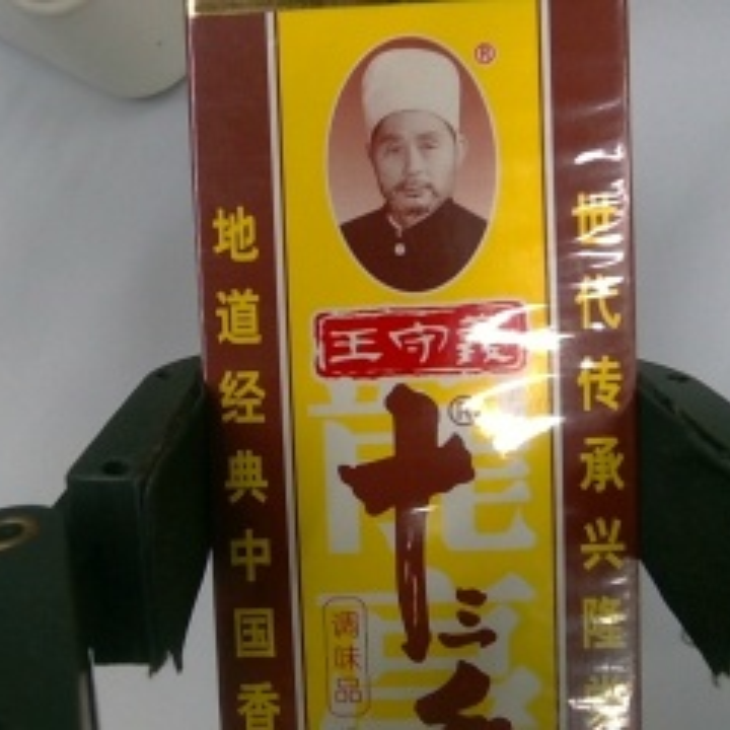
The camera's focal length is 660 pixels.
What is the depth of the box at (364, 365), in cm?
7.8
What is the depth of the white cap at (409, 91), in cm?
7.7
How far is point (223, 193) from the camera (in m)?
0.08
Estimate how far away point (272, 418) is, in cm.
8.0
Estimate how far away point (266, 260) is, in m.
0.08
